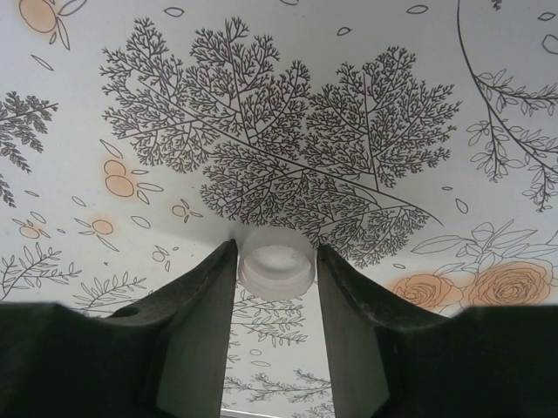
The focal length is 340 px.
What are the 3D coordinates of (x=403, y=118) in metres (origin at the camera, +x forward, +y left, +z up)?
(0.117, -0.042, 0.030)

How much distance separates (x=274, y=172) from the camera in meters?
0.129

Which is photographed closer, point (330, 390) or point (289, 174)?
point (289, 174)

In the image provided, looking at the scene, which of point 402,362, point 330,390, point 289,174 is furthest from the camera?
point 330,390

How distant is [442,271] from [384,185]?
0.184 ft

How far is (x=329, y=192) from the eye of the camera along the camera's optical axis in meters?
0.133

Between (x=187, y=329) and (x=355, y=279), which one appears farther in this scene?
(x=355, y=279)

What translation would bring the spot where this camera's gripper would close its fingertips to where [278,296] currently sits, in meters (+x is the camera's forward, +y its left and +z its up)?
(0.000, -0.001, -0.020)

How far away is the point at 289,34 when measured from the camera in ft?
0.338

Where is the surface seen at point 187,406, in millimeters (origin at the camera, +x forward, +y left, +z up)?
(77, 21, -45)

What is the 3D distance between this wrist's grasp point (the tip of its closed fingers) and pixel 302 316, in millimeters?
46

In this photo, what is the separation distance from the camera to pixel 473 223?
14.0cm

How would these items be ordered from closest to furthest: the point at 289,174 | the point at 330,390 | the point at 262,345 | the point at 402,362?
the point at 402,362 → the point at 289,174 → the point at 262,345 → the point at 330,390

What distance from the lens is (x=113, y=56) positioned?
4.24 inches

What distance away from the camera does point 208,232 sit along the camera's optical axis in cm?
14.6

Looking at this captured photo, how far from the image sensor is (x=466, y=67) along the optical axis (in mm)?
107

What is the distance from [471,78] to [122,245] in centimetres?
15.0

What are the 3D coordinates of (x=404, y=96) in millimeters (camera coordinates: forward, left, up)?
(112, -41, 37)

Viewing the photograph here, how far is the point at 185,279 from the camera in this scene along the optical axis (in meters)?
0.101

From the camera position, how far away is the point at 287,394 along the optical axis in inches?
8.57

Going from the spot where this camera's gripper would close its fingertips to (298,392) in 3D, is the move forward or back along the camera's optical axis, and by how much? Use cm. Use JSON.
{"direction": "forward", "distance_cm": 6.6}

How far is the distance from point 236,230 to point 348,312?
0.240 feet

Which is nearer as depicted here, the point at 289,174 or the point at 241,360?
the point at 289,174

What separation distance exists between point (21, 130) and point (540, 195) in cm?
19.6

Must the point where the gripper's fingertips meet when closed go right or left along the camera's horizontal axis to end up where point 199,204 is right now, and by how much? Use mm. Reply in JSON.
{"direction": "left", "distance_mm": 31}

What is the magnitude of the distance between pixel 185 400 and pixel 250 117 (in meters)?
0.086

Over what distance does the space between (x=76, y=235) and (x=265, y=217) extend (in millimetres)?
84
